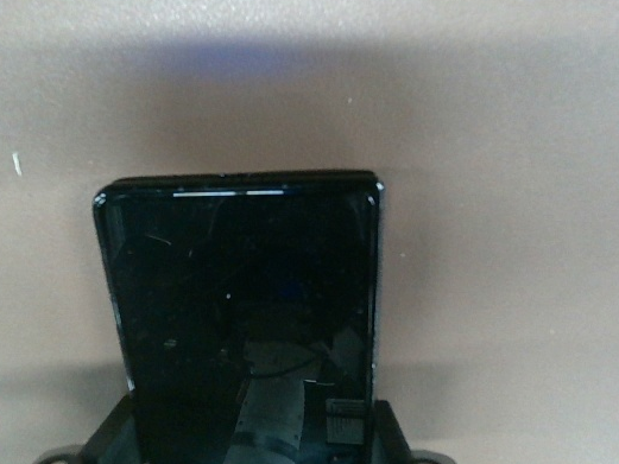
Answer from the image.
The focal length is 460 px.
Roughly how far is the spot at pixel (408, 451) from the spot at pixel (448, 45) in the actual scene? -> Approx. 4.0 inches.
Roughly how far is the phone seen at (246, 343) from the spot at pixel (567, 269) in the actual scene? -> Approx. 3.7 inches.
Roughly how far is the spot at pixel (117, 367) from the spot at pixel (86, 127) in the actual scene? -> Approx. 2.9 inches.
Roughly how far is the spot at pixel (292, 158) from the spot at pixel (296, 306) in the actual scene? -> Approx. 1.5 inches.
The phone seen at (246, 343): less than 10 inches from camera? -> Yes.
Between the spot at pixel (448, 45) and the spot at pixel (567, 269), which is nearer the lens? -> The spot at pixel (448, 45).
What depth would a depth sensor at the camera report for the spot at pixel (86, 127)? -> Approx. 4.4 inches.
